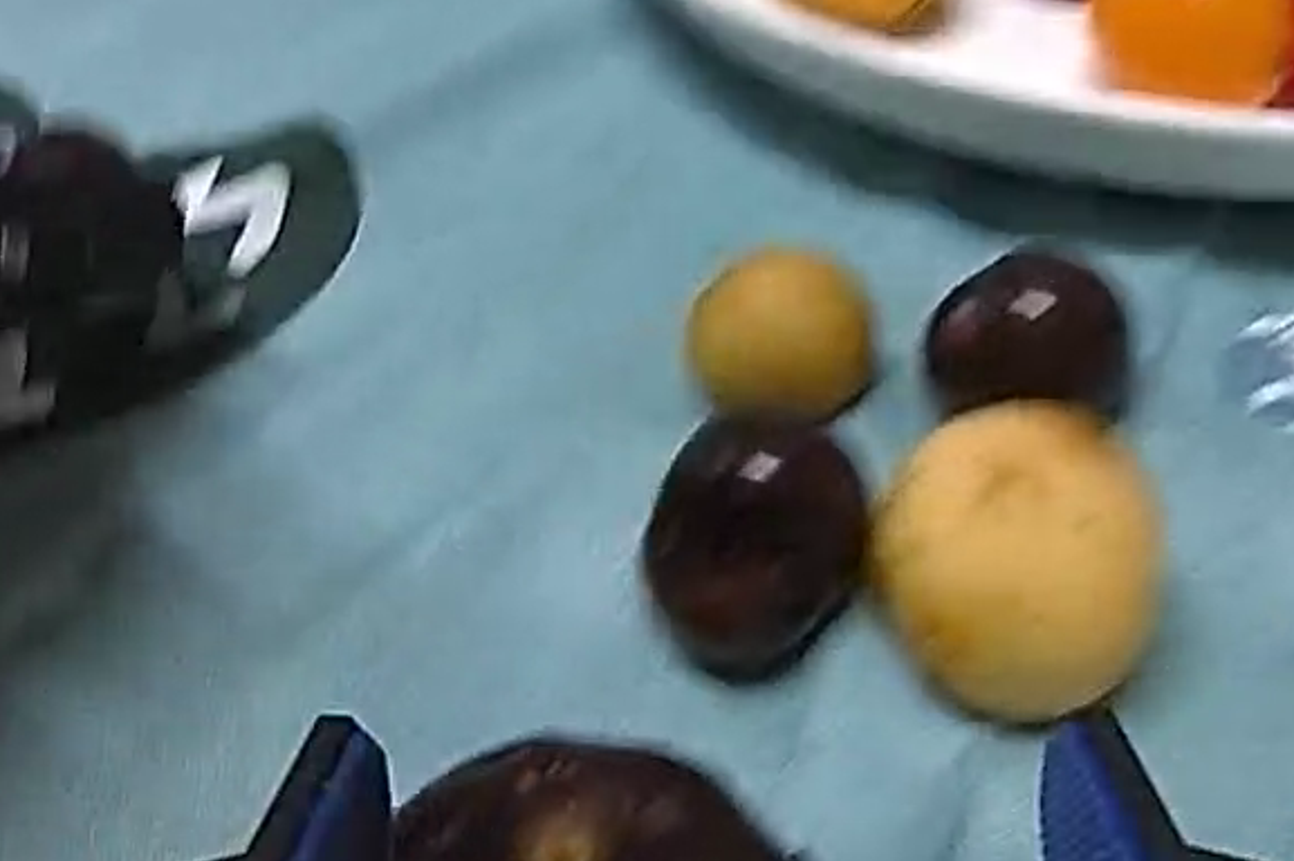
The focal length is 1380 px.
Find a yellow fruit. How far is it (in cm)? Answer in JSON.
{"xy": [1023, 532], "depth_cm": 15.5}
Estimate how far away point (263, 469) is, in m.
0.204
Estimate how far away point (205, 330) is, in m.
0.227
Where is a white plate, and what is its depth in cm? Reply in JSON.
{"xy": [1283, 158], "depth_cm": 20.5}
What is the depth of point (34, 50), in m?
0.298
